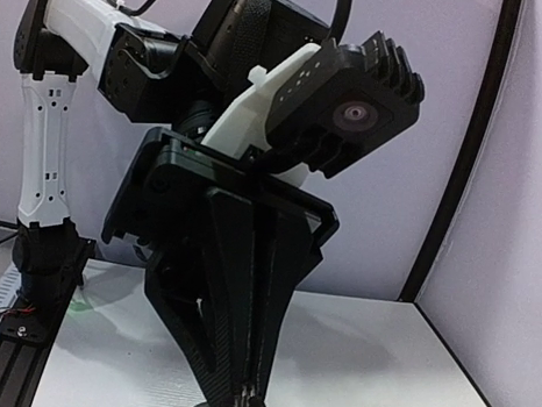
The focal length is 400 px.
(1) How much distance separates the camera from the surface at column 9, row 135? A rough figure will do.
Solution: about 24 in
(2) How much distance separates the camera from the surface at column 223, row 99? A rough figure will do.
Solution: about 9 in
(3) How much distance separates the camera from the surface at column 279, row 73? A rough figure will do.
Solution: about 6 in
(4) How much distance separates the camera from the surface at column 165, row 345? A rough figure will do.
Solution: about 21 in
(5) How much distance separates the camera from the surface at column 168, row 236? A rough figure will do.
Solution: about 7 in
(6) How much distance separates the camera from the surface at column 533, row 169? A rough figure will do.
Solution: about 25 in
